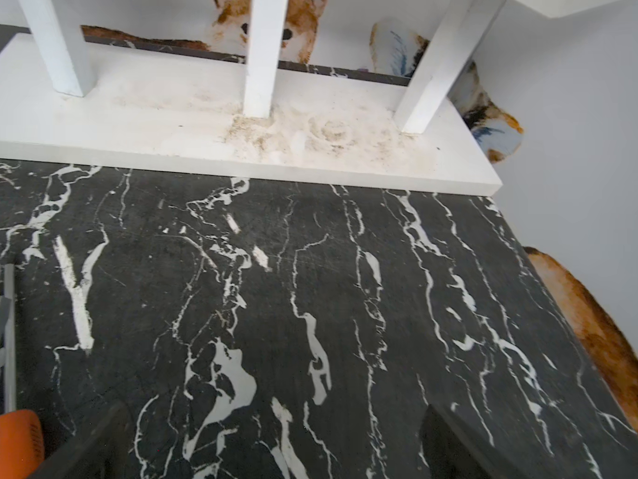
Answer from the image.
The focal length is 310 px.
EE vertical move in image to aim at the screwdriver at (13, 433): down
forward distance from fingertips along the gripper's pointing direction to the screwdriver at (13, 433) (centimetres): 2.3
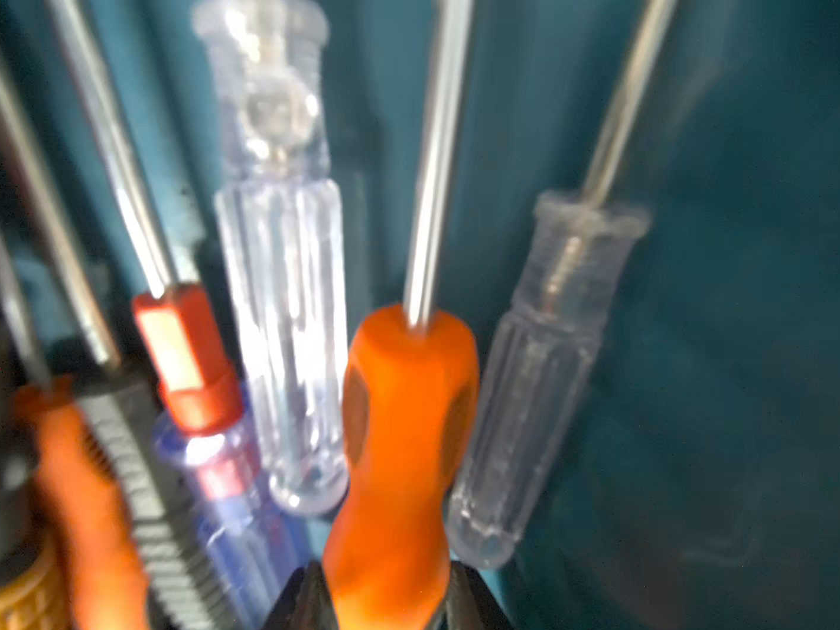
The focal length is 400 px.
EE vertical move in image to aim at the smooth orange handle at (81, 495): up
